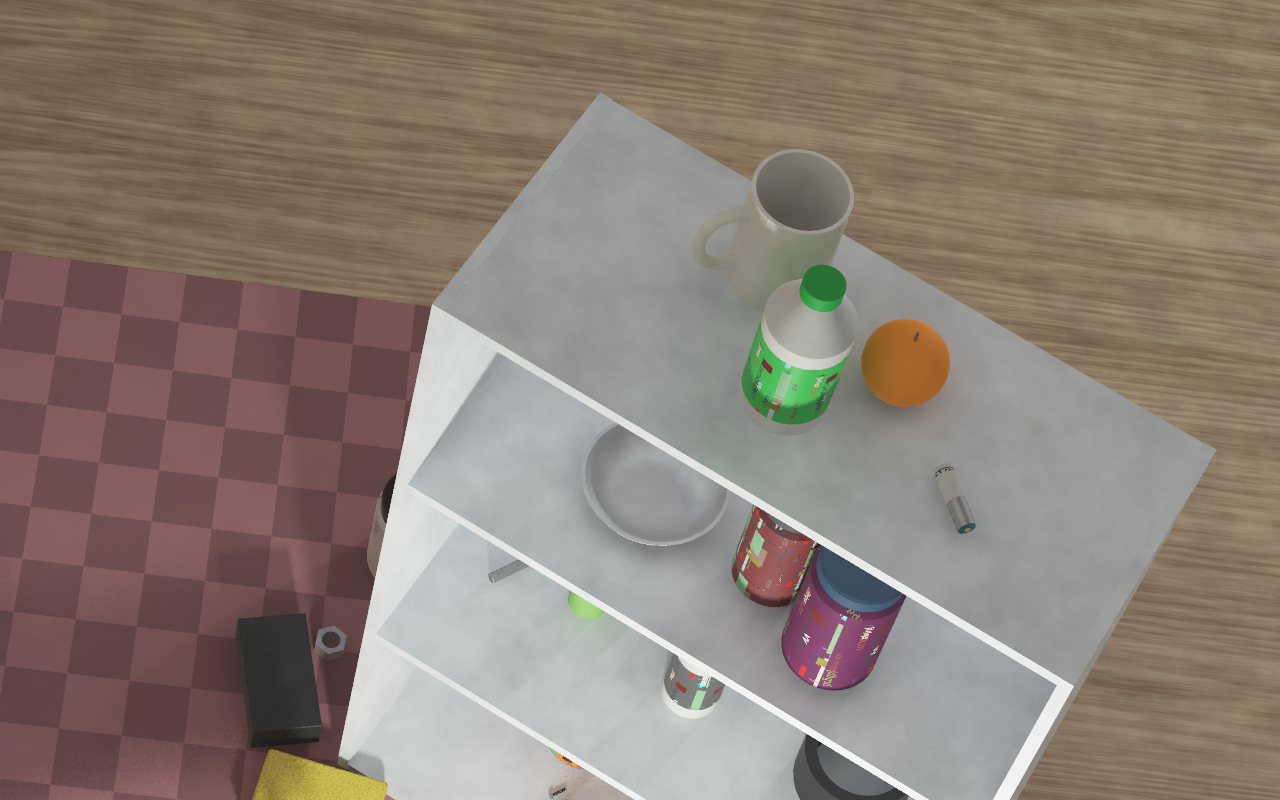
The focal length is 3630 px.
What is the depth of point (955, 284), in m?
4.515
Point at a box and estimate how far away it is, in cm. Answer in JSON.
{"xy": [278, 680], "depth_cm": 317.2}
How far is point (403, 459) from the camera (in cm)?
273.8
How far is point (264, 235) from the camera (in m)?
4.386
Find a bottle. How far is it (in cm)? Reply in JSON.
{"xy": [799, 353], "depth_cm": 246.8}
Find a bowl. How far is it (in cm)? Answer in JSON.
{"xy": [648, 490], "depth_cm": 279.0}
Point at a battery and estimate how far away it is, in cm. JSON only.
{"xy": [954, 498], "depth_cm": 253.2}
